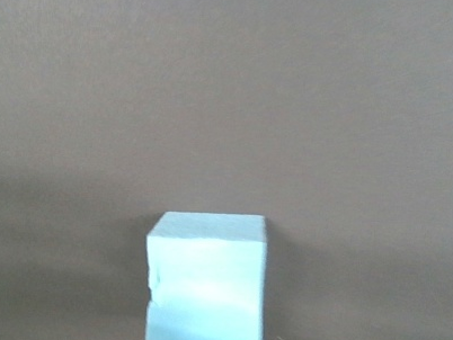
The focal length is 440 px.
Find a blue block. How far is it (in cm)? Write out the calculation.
Pixel: (206, 258)
Edges: (148, 282), (262, 287)
Apparent size = sqrt((262 - 148)**2 + (287 - 282)**2) = 114 px
Real size ~ 5.6 cm
Distance = focal length * real size / apparent size = 440 * 5.6 / 114 = 21.6 cm
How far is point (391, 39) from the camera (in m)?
0.236
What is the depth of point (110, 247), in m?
0.276
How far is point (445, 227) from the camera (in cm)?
25.5
